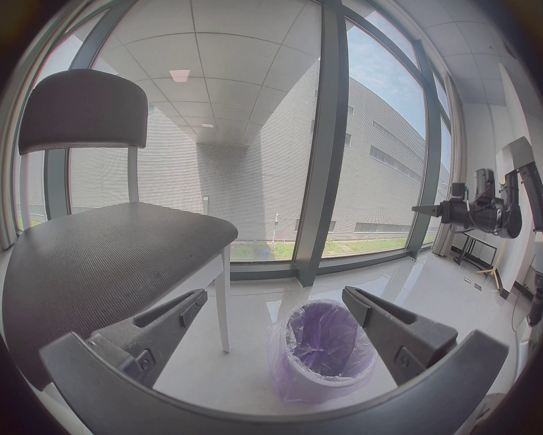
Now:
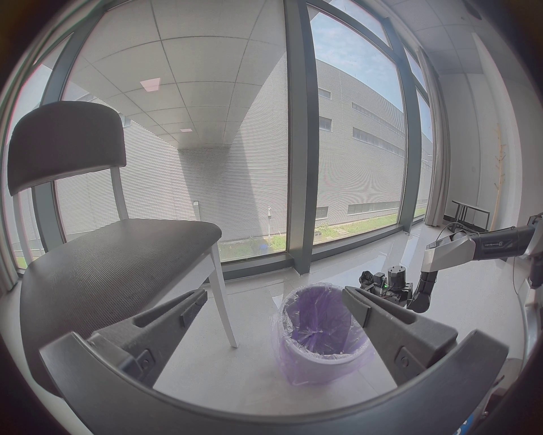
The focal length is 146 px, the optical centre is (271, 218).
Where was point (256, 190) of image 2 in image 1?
[266, 194]
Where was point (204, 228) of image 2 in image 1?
[221, 225]
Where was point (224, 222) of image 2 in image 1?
[232, 223]
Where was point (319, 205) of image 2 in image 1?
[329, 218]
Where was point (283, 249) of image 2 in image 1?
[288, 257]
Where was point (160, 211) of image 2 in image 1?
[169, 200]
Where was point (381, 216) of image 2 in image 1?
[387, 238]
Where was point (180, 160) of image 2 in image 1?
[197, 154]
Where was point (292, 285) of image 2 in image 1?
[294, 296]
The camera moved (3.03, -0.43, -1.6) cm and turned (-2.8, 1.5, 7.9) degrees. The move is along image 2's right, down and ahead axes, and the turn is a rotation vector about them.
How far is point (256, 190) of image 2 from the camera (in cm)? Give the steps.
Match in image 1: (266, 194)
Lens distortion: small
With the camera's turn undone = (266, 194) rotated by (2.8, -1.5, -7.9) degrees = (258, 188)
Shift in x = 258 - 256 = 2 px, too small to triangulate
Depth ≈ 73.7 cm
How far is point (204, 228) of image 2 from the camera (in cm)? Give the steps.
Match in image 1: (221, 225)
Lens distortion: small
With the camera's turn undone = (221, 225) rotated by (2.8, -1.5, -7.9) degrees = (218, 225)
Shift in x = 218 - 204 = 14 px
Pixels from centre = 218 - 271 = -53 px
Depth = (focal length · move right - pixels from centre · move ahead) / shift = (146 · 3.03 - (-53) · (-1.6)) / 14 = (442.38 - 84.8) / 14 = 357.58 / 14 = 25.5 cm
